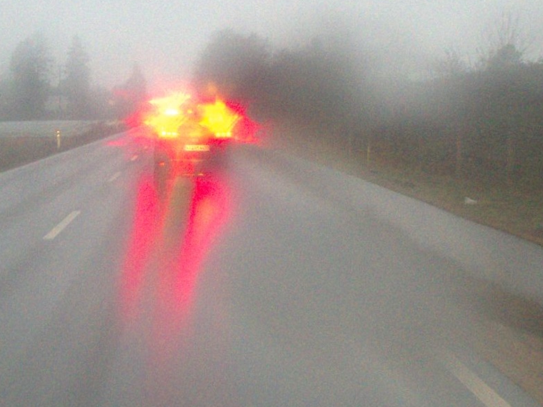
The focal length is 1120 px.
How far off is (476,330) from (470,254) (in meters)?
6.41

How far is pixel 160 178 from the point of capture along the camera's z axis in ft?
72.5

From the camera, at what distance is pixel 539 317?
960 cm

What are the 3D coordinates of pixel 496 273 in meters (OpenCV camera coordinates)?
(2.22, 0.66, 11.33)

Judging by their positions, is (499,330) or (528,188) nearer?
(499,330)

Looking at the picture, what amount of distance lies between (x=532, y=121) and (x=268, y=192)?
24.2ft

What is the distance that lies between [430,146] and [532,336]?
28155 mm

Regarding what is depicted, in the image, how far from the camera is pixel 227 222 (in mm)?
22268

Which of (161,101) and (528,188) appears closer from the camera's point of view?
(161,101)

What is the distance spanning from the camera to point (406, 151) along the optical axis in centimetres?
4024

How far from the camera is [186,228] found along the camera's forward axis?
22184 millimetres

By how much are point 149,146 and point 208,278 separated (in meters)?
2.75

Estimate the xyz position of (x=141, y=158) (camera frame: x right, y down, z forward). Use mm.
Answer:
(-2566, -843, 22038)

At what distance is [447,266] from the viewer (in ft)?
42.4

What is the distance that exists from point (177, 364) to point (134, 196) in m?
15.2

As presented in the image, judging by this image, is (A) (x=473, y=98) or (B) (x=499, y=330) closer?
(B) (x=499, y=330)

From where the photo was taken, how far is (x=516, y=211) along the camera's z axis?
20.6 metres

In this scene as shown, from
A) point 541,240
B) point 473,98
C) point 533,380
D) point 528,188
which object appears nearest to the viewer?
point 533,380

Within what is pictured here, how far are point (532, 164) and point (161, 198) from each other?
7.55 metres

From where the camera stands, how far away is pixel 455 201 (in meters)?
23.0

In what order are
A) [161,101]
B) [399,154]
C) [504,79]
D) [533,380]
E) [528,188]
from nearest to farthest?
[533,380] → [161,101] → [528,188] → [399,154] → [504,79]

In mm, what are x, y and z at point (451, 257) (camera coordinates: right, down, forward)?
(2071, 582, 13187)

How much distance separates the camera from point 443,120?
40219 mm
